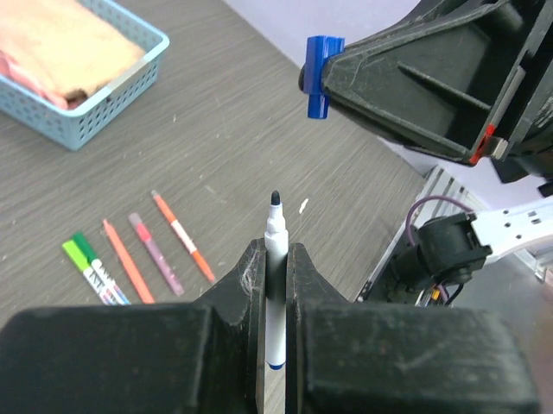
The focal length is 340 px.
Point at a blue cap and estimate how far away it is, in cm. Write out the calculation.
Position in the image: (321, 47)
Opposite edges: (318, 118), (326, 36)
Size in pixels = sqrt((326 - 318)**2 + (118 - 36)**2) = 82 px
Physical size ~ 3.1 cm
Distance from the camera = focal length * physical size / size in pixels = 340 * 3.1 / 82 = 12.9 cm
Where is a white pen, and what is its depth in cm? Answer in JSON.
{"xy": [275, 233], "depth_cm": 12.4}
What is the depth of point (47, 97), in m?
0.376
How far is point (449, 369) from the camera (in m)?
0.031
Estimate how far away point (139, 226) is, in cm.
42.2
